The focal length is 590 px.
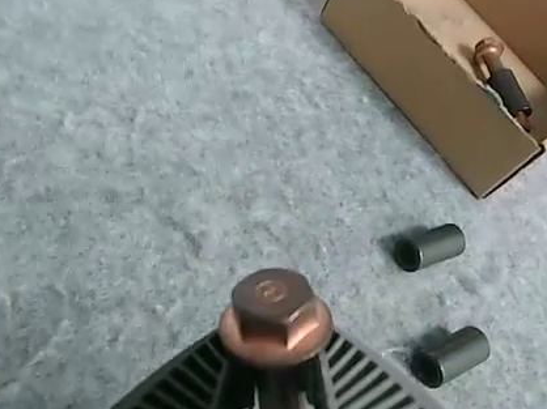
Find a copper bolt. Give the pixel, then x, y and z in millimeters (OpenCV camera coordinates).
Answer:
[276,318], at (1, 21, 110)

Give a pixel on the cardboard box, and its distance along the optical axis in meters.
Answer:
(403, 43), 0.334 meters

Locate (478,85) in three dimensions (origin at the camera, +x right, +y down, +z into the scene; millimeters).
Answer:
(108, -63, 312)

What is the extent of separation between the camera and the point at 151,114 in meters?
0.282

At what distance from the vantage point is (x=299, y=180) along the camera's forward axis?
29.5cm

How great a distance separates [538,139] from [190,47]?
0.778 ft

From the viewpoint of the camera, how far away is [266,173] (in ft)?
0.950

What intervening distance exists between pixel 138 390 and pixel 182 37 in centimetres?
24.6

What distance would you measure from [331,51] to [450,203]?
0.115m

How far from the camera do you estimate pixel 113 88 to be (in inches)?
11.09

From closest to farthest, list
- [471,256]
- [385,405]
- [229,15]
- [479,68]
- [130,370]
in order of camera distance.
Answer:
[385,405], [130,370], [471,256], [229,15], [479,68]

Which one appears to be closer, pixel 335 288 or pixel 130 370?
pixel 130 370

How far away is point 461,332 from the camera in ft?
0.877

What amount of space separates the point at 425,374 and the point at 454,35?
26.2cm

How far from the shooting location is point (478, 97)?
0.315 m

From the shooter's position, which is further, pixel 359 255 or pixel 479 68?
pixel 479 68

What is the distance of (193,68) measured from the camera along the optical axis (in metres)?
0.309

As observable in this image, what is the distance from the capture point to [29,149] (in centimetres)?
24.8

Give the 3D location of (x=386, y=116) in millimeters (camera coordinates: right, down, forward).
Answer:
(66, -51, 347)
